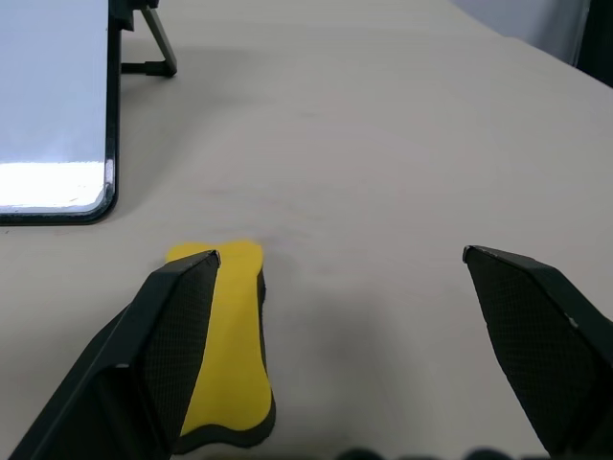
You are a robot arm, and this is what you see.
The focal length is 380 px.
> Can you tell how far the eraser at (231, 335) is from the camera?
roughly 122mm
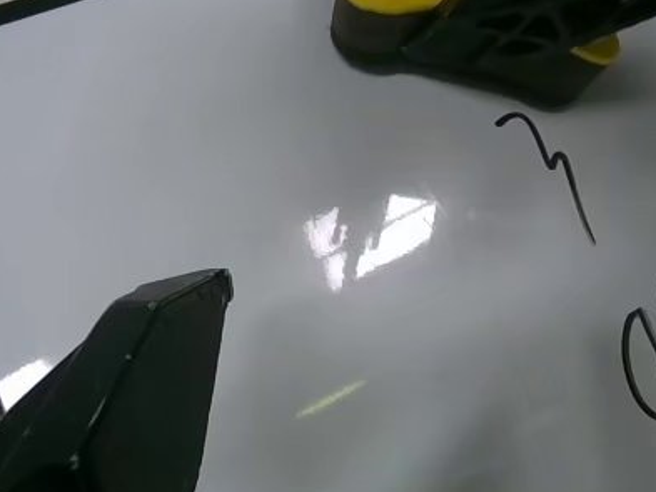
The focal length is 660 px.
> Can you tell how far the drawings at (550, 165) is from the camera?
roughly 167mm
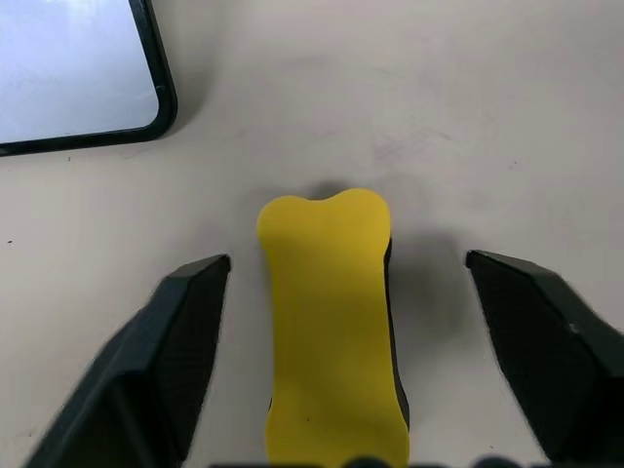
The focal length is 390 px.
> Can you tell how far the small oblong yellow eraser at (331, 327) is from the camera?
roughly 93mm
